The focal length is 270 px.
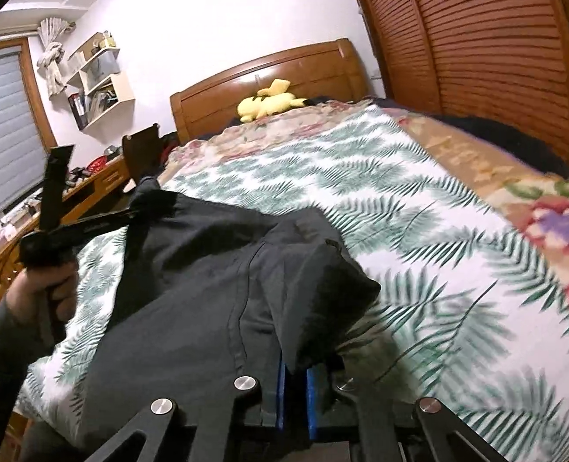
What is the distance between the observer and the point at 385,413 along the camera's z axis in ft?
0.20

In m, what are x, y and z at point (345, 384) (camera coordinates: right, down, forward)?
(0.019, 0.049, 0.077)

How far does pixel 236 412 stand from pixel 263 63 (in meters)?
1.84

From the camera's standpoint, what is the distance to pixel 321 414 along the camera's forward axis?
67 mm

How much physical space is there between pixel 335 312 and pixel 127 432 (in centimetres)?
8.5

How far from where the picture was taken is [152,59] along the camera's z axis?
1472mm

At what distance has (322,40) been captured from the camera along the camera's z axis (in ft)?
4.77

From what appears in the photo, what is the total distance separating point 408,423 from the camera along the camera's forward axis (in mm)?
59

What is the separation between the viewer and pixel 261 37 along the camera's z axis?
4.751 feet

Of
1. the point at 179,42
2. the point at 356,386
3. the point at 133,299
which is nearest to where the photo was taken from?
the point at 356,386

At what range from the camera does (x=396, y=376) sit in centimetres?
13.1

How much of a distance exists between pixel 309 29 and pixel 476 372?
6.248 ft

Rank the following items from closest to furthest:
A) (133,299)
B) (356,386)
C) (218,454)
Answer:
(218,454) → (356,386) → (133,299)

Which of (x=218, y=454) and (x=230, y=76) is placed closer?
(x=218, y=454)

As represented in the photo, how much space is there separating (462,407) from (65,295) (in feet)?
0.94

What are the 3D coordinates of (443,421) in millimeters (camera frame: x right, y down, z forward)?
(44, 53, 54)

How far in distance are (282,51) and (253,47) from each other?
0.608 ft

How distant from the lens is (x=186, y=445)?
2.29 inches

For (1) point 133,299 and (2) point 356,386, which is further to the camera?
(1) point 133,299

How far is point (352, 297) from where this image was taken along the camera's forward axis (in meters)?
0.11

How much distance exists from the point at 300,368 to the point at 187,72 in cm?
194.2

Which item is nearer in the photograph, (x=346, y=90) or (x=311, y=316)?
(x=311, y=316)

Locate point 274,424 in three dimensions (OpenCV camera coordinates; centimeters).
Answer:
(-0.3, 5.4, 6.3)
